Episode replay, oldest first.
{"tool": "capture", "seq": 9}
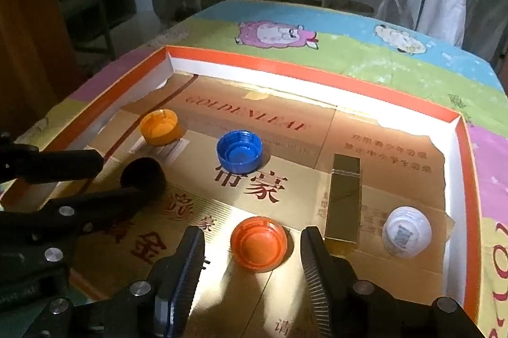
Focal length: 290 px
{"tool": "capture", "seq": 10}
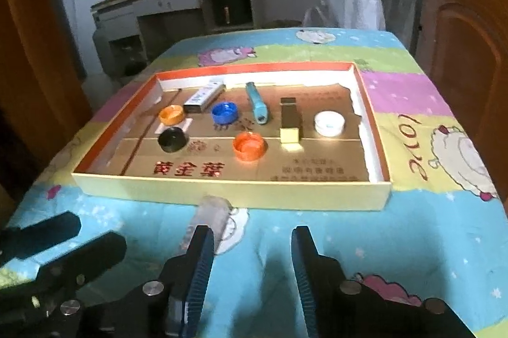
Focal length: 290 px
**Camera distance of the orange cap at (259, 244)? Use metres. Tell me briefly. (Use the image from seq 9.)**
That's 0.152 m.

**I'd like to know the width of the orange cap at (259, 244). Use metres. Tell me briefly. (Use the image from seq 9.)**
Roughly 0.032 m.

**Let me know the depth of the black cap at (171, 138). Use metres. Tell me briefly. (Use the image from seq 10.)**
Around 0.296 m.

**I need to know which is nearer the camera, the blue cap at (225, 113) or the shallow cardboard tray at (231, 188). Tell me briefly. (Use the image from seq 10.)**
the shallow cardboard tray

